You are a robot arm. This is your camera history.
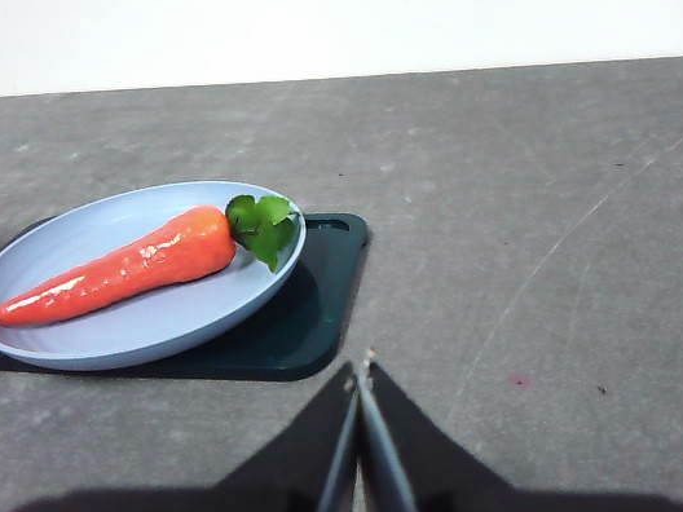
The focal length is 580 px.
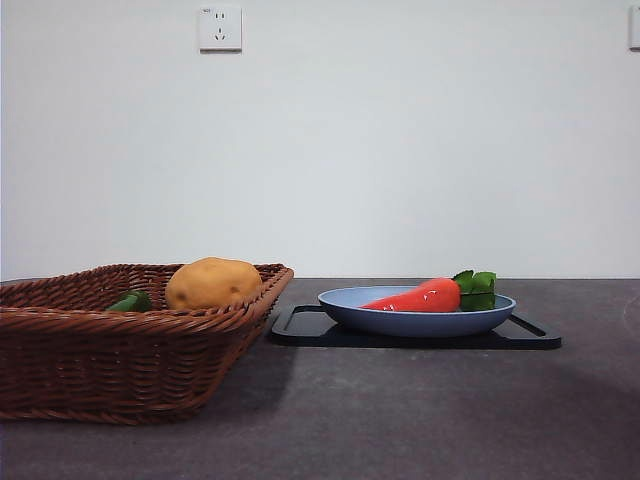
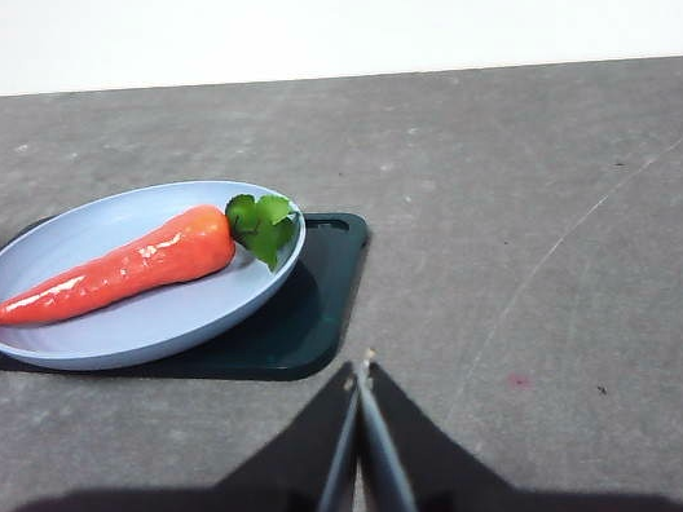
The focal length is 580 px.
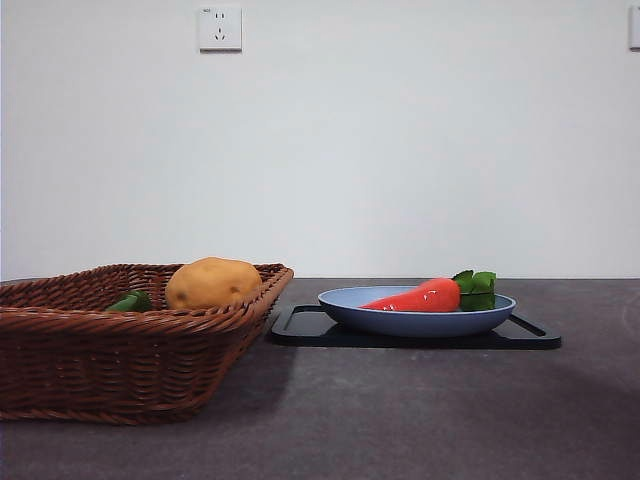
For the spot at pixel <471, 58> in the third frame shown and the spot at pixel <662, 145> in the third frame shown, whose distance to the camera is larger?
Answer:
Farther: the spot at pixel <471, 58> in the third frame shown
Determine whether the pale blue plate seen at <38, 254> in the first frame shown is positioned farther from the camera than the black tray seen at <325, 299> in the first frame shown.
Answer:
Yep.
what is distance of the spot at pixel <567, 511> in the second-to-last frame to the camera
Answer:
Roughly 55mm.
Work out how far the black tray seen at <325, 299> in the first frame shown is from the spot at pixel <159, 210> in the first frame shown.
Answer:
Best guess: 165mm.
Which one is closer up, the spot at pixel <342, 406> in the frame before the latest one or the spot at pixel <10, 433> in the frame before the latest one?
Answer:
That's the spot at pixel <342, 406> in the frame before the latest one.
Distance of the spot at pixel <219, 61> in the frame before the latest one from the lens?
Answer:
It's 754mm away.
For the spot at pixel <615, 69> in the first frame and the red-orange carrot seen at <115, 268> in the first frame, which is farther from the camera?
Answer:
The spot at pixel <615, 69> in the first frame is further.
